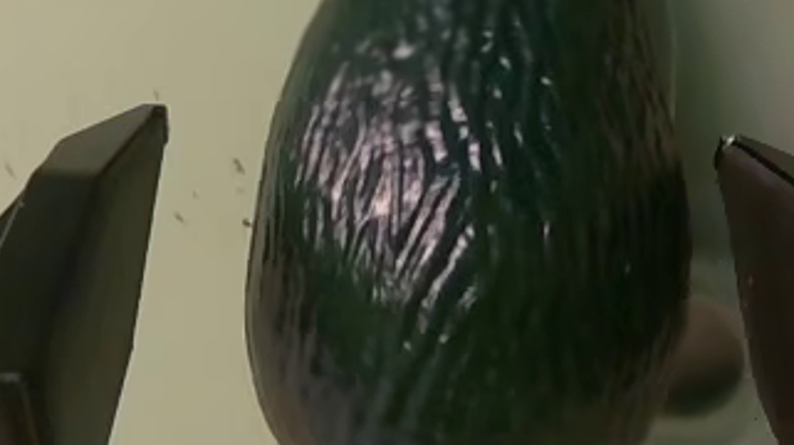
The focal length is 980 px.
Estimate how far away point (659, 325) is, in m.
0.102
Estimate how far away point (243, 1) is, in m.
0.168
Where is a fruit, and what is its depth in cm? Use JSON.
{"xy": [473, 176], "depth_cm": 9.5}
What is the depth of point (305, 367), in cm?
10.1
